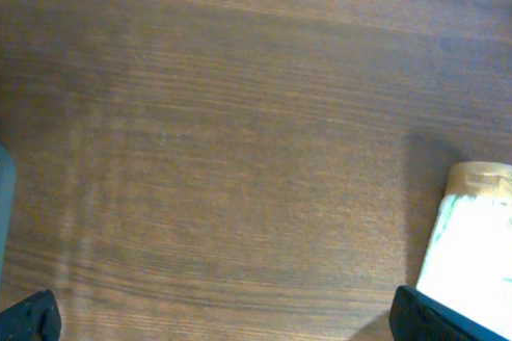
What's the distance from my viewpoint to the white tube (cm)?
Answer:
25.1 centimetres
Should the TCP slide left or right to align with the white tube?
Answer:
Right
